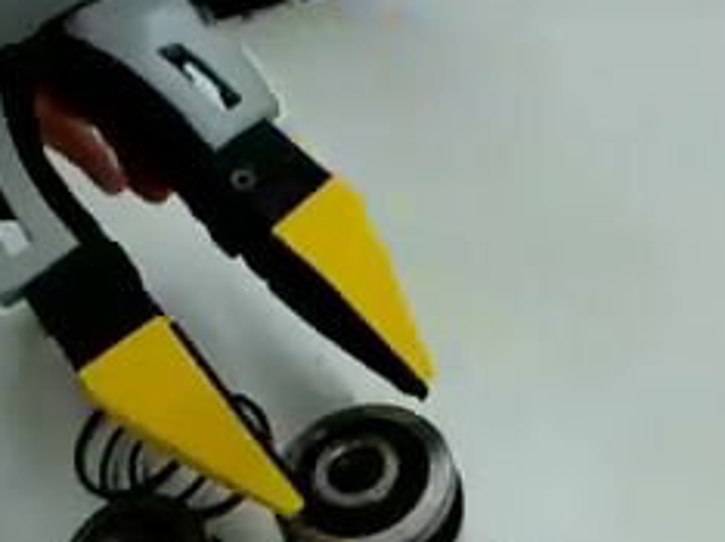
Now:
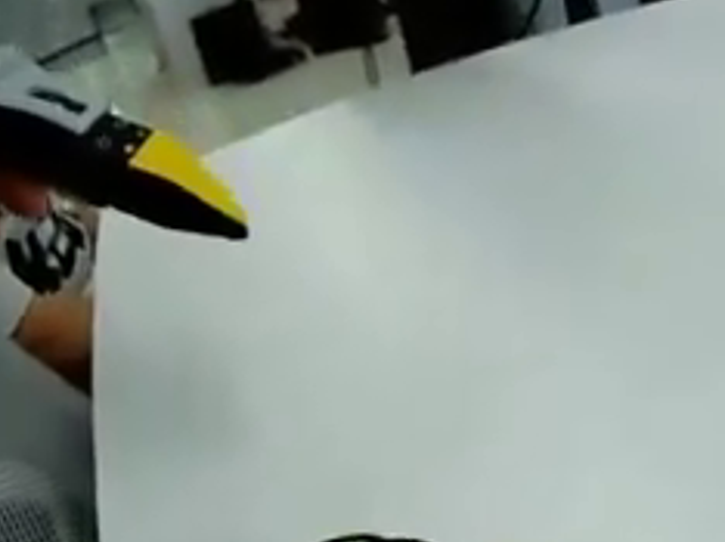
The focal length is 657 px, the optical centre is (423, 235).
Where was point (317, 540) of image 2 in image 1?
hidden
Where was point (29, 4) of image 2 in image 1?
out of view
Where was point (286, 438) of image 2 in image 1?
hidden
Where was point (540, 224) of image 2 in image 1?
[352, 123]
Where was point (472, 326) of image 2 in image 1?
hidden
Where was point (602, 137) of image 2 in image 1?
[427, 49]
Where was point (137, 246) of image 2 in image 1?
hidden
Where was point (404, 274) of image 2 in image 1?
hidden
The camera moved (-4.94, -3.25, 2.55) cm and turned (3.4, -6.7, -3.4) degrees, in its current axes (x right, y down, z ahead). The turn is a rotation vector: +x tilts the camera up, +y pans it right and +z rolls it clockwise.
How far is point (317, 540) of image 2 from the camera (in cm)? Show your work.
In image 1: hidden, so can't triangulate
Estimated depth: about 18.5 cm
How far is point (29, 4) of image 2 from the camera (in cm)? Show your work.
In image 1: out of view, so can't triangulate
Estimated depth: about 361.7 cm
